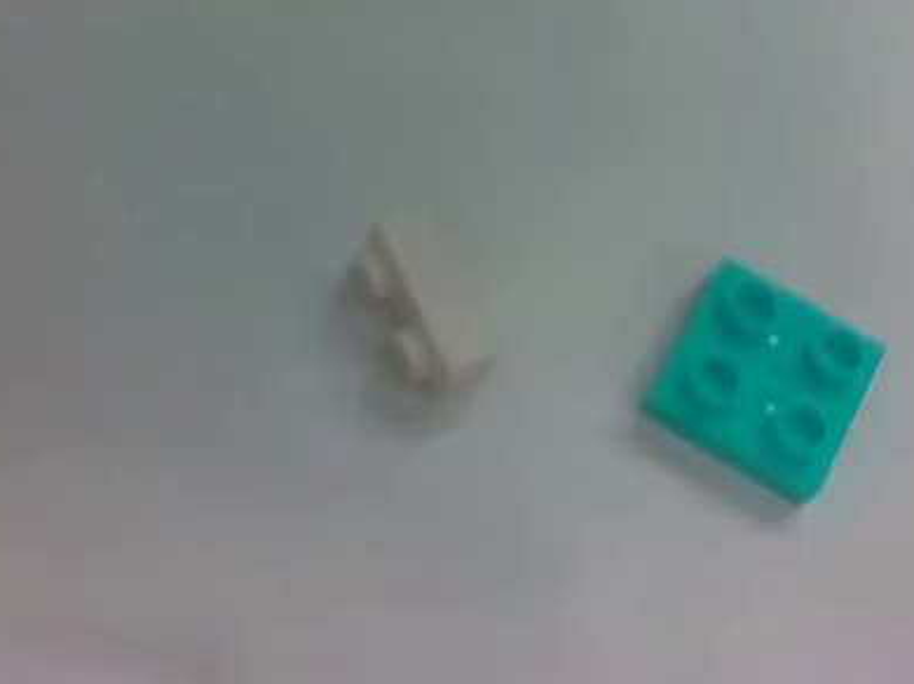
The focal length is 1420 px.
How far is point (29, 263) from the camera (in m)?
0.255
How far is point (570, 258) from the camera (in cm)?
26.3
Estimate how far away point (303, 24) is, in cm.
28.2
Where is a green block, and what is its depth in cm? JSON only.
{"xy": [765, 375], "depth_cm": 24.5}
